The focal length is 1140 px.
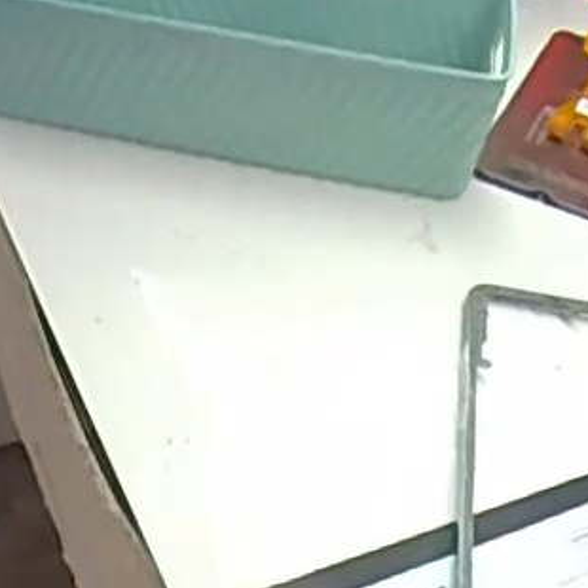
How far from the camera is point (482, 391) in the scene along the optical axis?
43.2cm

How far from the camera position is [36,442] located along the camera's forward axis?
51.9 cm

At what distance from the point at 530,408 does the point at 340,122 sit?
149 mm

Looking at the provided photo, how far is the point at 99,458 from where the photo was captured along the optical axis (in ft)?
1.297

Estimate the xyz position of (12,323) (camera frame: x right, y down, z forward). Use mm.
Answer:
(-134, 14, 537)

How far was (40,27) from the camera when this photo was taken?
475 mm

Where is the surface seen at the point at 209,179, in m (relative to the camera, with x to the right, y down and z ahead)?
(-0.039, -0.053, 0.519)

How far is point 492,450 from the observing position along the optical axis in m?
0.409

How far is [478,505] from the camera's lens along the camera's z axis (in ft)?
1.294

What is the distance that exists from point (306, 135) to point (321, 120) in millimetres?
11

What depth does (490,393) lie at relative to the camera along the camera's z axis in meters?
0.432

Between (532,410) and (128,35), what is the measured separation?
0.221 metres

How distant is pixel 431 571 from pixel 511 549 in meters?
0.030

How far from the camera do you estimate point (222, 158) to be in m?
0.518

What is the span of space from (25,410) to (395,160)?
0.208 meters

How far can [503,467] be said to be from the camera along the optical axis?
40.5 cm

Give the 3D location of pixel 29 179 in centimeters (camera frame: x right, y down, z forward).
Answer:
(-12.3, -5.3, 52.3)

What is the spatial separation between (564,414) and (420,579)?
0.096 metres
